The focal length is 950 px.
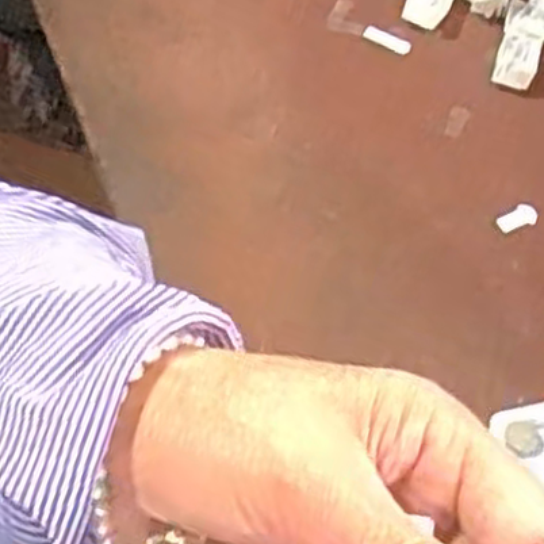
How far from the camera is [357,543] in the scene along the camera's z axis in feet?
0.725

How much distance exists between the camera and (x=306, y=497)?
0.740 feet

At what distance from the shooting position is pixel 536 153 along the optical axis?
42.5 centimetres

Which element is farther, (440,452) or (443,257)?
(443,257)

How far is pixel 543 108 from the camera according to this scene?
1.441 ft

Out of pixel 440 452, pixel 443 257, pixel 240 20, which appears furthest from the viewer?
pixel 240 20

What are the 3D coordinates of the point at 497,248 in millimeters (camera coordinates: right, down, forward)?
(95, -11, 407)

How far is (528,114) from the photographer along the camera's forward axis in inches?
17.24

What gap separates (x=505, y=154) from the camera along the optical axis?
42.6 cm

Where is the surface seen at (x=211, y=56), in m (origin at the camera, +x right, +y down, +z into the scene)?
(-0.030, -0.106, 0.458)

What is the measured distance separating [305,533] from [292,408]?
31 millimetres

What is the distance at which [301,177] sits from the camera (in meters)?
0.417

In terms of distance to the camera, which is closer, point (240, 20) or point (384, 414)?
point (384, 414)

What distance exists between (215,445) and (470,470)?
6.2 cm

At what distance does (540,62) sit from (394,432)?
0.880 ft

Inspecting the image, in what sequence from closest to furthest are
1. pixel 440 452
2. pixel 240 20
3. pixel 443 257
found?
pixel 440 452, pixel 443 257, pixel 240 20

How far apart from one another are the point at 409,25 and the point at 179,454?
0.947ft

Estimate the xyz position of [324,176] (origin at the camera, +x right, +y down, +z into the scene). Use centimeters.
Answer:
(2.3, -4.2, 41.7)

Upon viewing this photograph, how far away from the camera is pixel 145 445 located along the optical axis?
0.244m

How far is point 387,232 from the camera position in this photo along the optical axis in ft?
1.332

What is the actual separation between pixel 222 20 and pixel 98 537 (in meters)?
0.283
